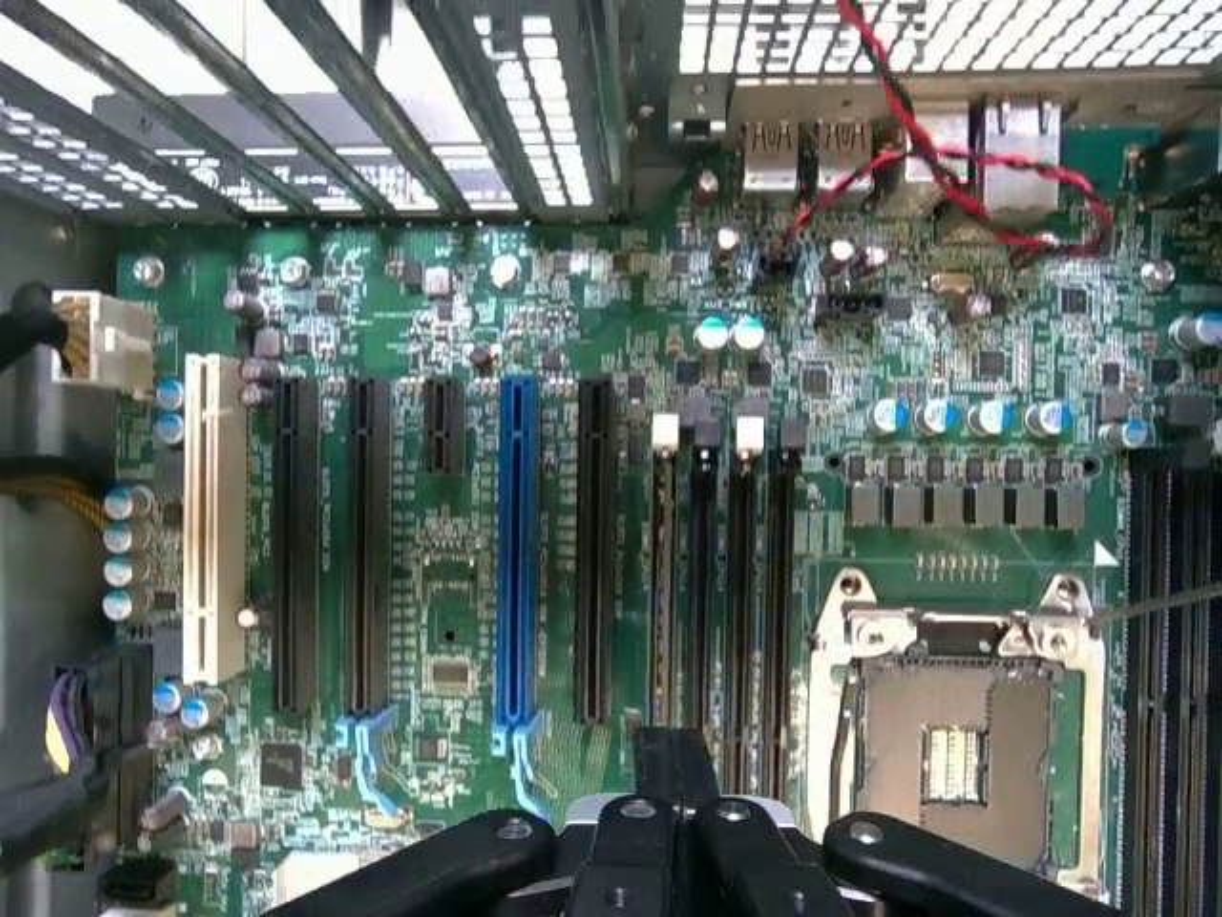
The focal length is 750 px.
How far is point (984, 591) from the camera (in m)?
0.198
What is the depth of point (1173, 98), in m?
0.169
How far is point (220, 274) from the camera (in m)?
0.208
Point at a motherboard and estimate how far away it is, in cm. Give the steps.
Position in the image: (485, 501)
Endpoints: (110, 533), (1127, 513)
Size in pixels = √((1127 − 110)² + (533 − 513)²) = 1017 px
True size ≈ 27.1 cm
Depth = focal length × true size / size in pixels = 750 × 27.1 / 1017 = 20.0 cm
